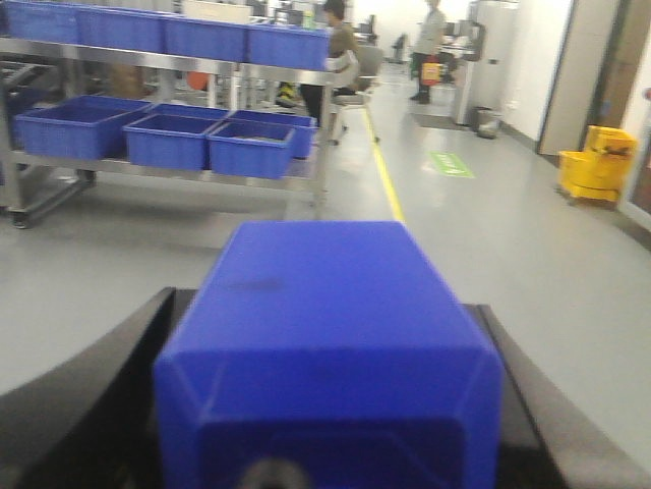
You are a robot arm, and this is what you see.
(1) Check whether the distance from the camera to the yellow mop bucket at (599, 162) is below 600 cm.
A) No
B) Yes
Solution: B) Yes
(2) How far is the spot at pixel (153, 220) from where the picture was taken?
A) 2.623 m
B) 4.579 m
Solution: A) 2.623 m
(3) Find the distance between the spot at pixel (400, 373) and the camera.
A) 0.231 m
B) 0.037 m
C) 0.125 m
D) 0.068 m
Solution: D) 0.068 m
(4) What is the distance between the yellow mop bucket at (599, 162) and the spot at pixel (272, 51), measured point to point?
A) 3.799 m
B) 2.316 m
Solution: B) 2.316 m
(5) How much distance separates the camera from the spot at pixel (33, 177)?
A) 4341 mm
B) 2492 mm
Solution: B) 2492 mm
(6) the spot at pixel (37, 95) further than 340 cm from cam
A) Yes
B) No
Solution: B) No
